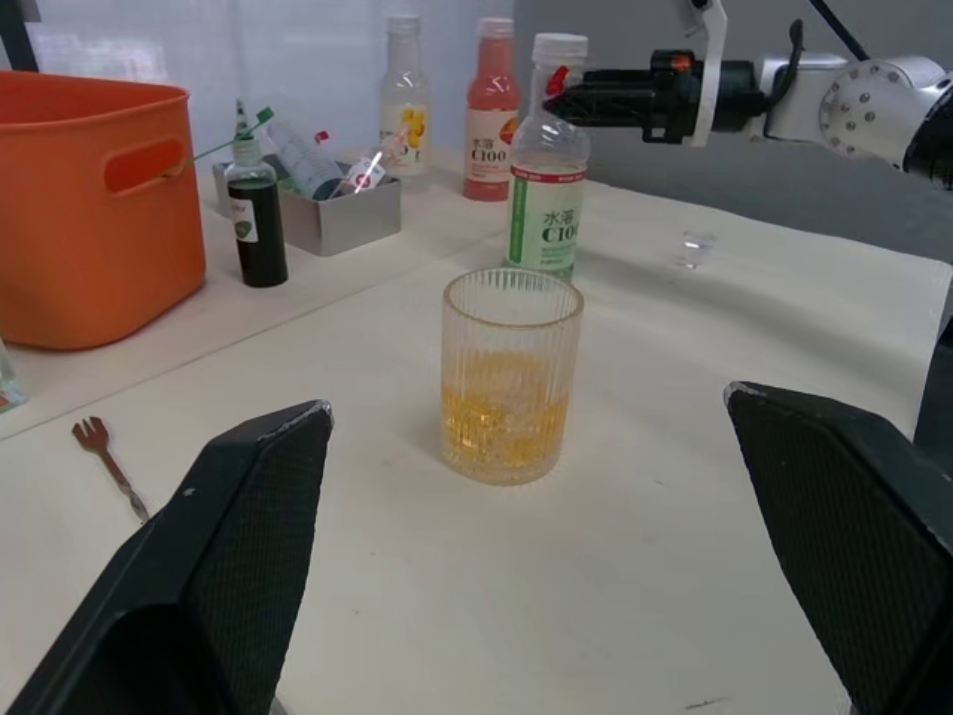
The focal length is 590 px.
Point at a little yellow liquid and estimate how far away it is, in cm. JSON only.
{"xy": [508, 426], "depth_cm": 28.6}
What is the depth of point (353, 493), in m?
0.29
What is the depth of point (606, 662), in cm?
22.1
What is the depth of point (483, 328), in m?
0.26
